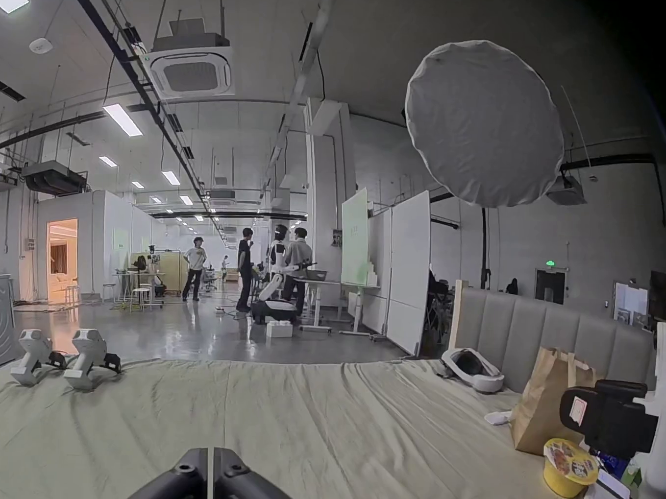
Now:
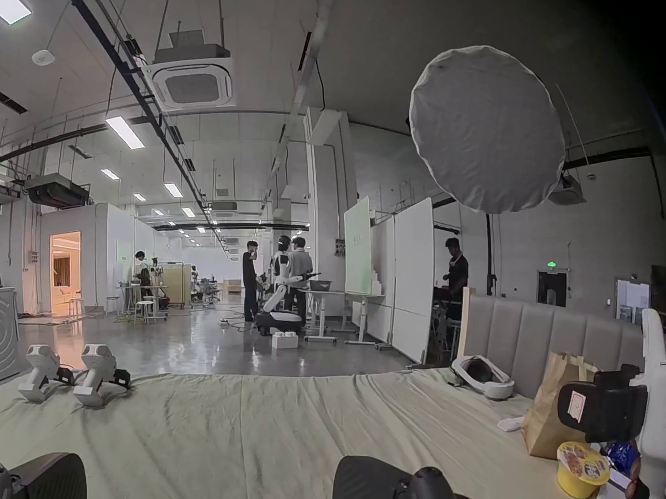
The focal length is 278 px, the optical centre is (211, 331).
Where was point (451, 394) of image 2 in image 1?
[440, 385]
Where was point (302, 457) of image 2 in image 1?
[283, 441]
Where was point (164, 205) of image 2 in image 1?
[162, 193]
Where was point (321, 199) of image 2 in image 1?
[320, 189]
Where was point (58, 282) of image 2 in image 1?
[54, 270]
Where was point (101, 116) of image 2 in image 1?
[99, 103]
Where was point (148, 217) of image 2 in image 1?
[145, 204]
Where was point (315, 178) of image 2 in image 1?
[314, 168]
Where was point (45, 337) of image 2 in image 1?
[41, 323]
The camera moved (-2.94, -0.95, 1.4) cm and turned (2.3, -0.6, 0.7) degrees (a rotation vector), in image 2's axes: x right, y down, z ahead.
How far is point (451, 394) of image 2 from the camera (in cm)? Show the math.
Same point in image 1: (440, 385)
Lens distortion: too large to triangulate
Estimated depth ≈ 72.8 cm
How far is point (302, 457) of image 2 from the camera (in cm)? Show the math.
Same point in image 1: (283, 441)
Lens distortion: too large to triangulate
Estimated depth ≈ 52.4 cm
